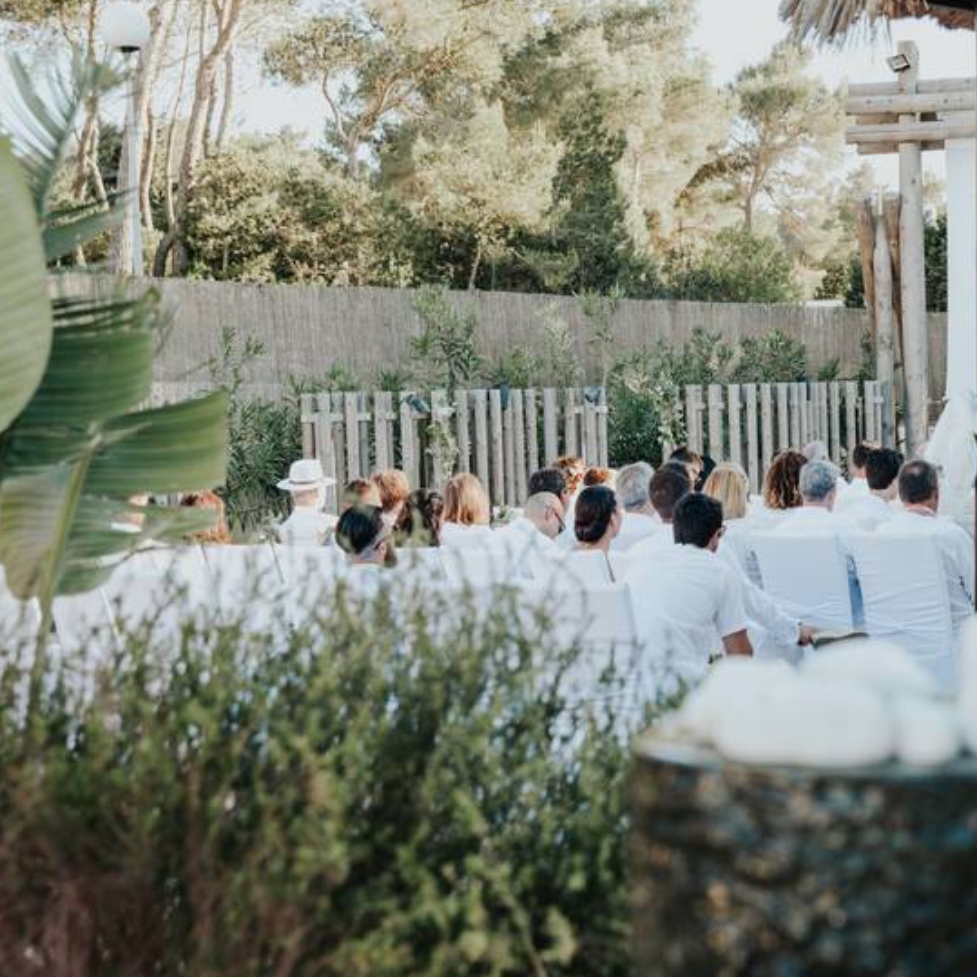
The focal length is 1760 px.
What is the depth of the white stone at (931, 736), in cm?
189.6
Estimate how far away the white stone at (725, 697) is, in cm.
207.2
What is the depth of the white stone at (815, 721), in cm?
188.9
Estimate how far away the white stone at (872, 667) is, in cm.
215.8
